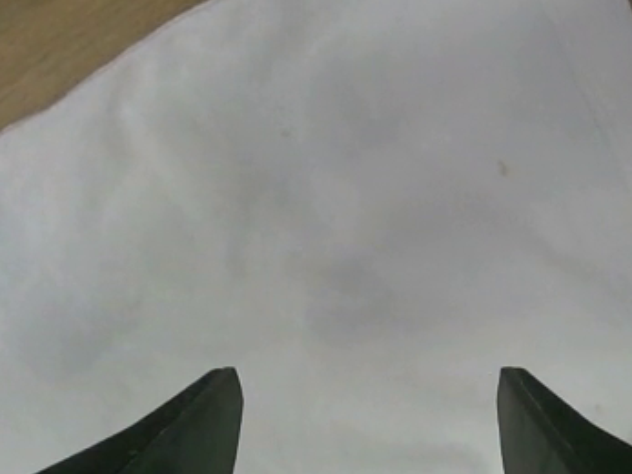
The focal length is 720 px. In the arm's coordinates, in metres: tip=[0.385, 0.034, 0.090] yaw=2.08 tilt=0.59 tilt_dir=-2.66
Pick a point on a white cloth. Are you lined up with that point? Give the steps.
White cloth: pixel (399, 170)
Where the gripper would land: (369, 289)
Gap right in the picture ≈ 0.010 m
Gap up in the picture ≈ 0.036 m
Picture right, in the arm's axes = (cos(yaw), sin(yaw)) = (cos(2.08), sin(2.08)) = (-0.487, 0.873)
Picture up, in the arm's axes = (-sin(yaw), cos(yaw)) = (-0.873, -0.487)
Move = gap right · picture right + gap up · picture up = 0.010 · (-0.487, 0.873) + 0.036 · (-0.873, -0.487) = (-0.036, -0.009) m
New position = tip + move = (0.385, 0.034) + (-0.036, -0.009) = (0.349, 0.025) m
Length of the move = √((-0.036)² + (-0.009)²) = 0.037 m
Lined up (within 0.02 m)? 0.037 ≥ 0.02, so no
